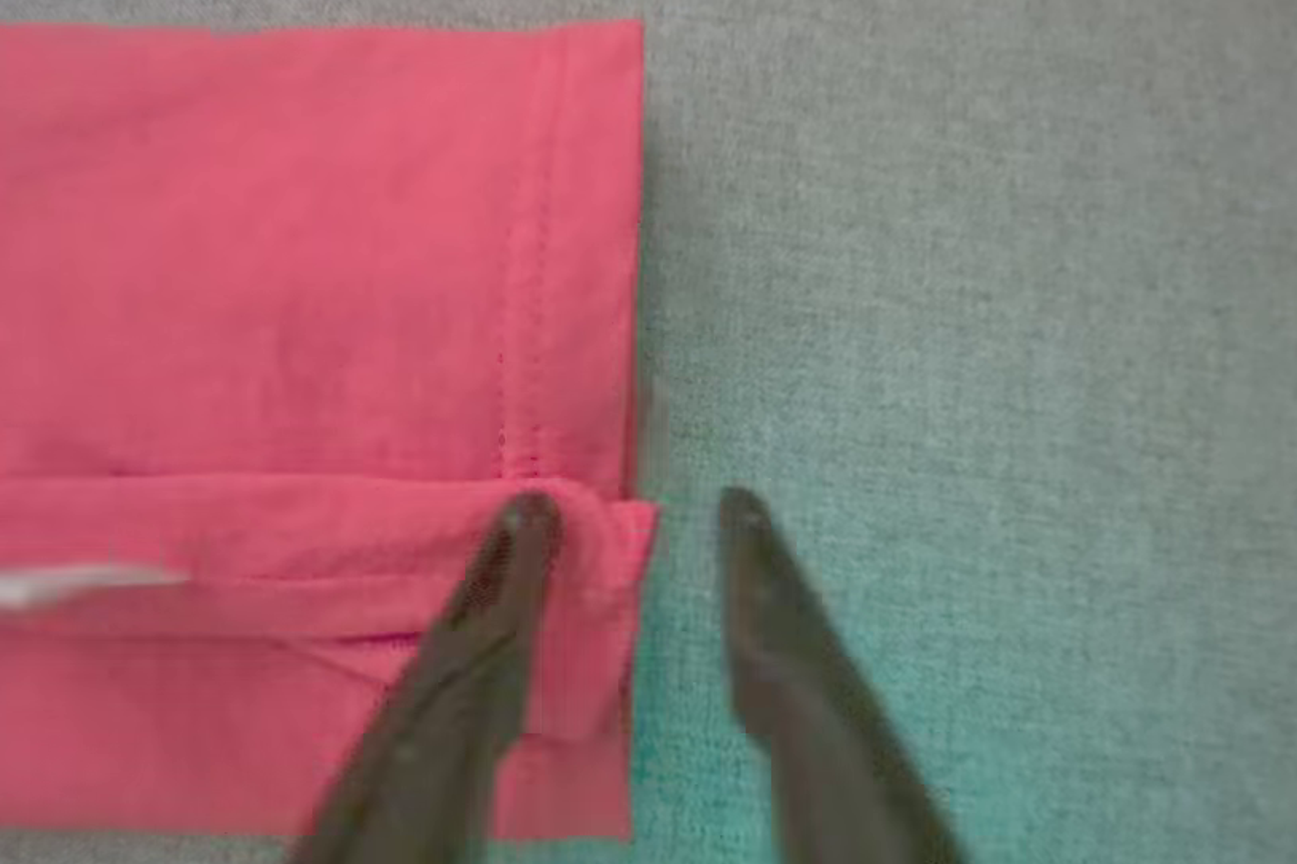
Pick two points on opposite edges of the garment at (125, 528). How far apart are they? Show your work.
Physical span ≈ 12.7 cm
Opposite edges: (125, 31), (125, 826)
Span in the image = 826 - 31 = 795 px
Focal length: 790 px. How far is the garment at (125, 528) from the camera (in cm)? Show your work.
Depth = focal length · physical span / span in the image = 790 · 12.7 / 795 = 12.6 cm
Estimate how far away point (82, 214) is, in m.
0.122
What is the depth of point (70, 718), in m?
0.110
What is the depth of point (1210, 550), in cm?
12.0
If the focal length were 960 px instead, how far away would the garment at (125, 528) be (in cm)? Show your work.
Depth = focal length · physical span / span in the image = 960 · 12.7 / 795 = 15.3 cm
